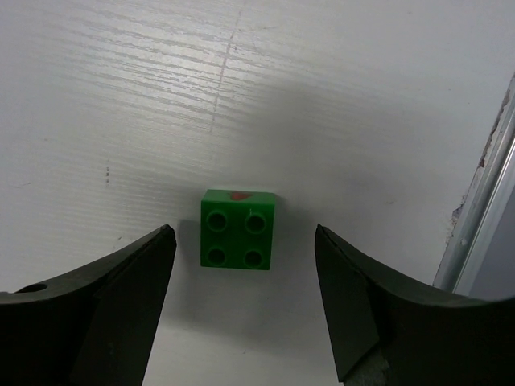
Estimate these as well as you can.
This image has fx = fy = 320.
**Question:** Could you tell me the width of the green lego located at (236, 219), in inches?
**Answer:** around 1.2 in

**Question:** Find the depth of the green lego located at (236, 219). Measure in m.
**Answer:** around 0.135 m

